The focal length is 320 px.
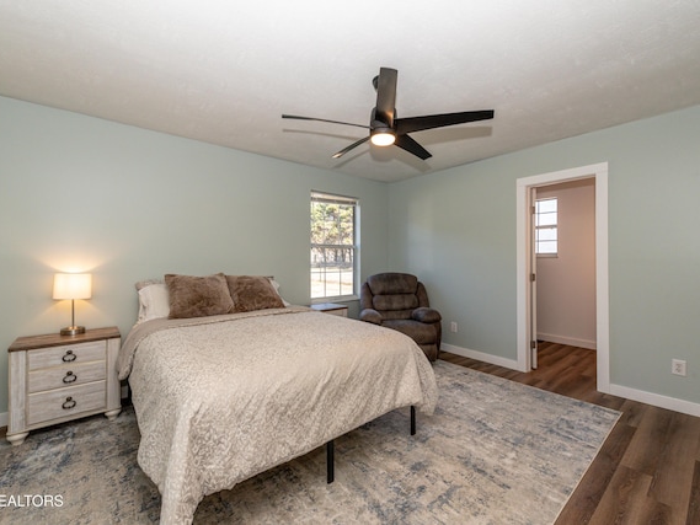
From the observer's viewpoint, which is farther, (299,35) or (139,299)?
(139,299)

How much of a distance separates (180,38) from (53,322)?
244 centimetres

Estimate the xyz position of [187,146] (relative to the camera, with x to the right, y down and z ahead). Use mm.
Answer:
(-1678, -1195, 3236)

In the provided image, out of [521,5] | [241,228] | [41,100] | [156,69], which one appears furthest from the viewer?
[241,228]

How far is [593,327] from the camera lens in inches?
179

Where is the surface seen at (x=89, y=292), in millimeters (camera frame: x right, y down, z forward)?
(-2068, 233, 2473)

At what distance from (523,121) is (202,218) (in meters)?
3.26

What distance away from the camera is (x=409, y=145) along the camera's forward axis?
2.30 meters

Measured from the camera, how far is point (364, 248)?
4.88m

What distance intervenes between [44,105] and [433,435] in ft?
13.2

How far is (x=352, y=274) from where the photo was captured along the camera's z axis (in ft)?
16.0

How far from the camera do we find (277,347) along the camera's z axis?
1.87m

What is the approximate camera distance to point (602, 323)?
3.12 m

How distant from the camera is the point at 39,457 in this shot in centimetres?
201

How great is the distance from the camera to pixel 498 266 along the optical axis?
3.90 metres

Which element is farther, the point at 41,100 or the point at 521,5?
the point at 41,100

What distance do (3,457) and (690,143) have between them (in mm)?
5565

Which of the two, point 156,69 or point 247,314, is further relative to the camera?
point 247,314

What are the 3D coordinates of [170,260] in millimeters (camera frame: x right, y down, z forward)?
(-1800, -26, 3137)

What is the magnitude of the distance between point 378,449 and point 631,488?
1433 mm

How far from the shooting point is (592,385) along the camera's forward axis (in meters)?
3.25

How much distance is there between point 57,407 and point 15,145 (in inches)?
80.2

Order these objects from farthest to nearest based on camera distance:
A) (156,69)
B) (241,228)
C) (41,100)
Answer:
1. (241,228)
2. (41,100)
3. (156,69)
